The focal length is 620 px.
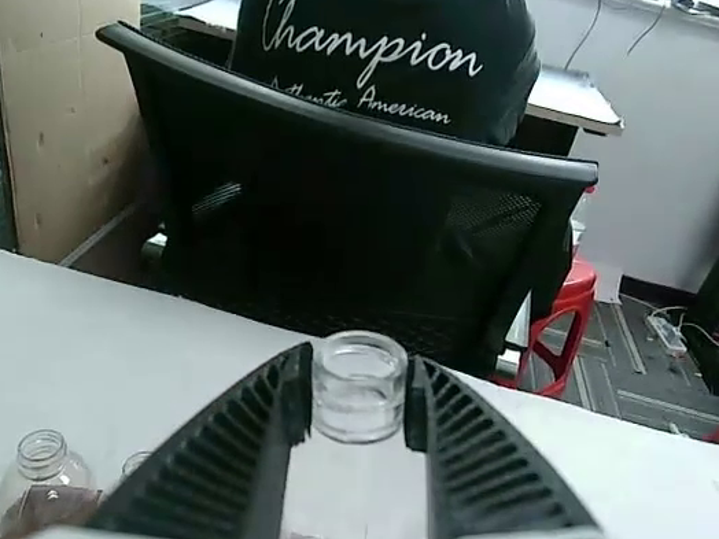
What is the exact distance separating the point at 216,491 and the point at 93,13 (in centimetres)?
128.7

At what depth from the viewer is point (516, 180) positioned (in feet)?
1.646

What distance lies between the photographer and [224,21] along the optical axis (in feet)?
4.891

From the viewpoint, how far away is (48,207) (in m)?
1.201

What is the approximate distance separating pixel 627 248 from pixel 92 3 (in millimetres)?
1626

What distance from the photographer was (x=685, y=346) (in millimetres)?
1828

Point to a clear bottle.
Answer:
(358, 398)

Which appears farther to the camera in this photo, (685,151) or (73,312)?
(685,151)

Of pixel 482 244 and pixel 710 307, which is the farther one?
pixel 710 307

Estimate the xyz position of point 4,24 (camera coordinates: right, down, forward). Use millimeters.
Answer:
(-550, -382, 982)

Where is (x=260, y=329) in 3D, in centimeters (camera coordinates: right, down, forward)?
(-8.5, 5.2, 53.1)

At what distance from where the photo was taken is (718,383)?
66.53 inches

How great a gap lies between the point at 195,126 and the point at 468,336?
1.172ft

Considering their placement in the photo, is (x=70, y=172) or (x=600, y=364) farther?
(x=600, y=364)

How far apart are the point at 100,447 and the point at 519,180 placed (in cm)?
36.4

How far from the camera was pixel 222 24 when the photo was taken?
1463 mm

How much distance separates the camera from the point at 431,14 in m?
0.776

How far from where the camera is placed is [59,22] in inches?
43.11
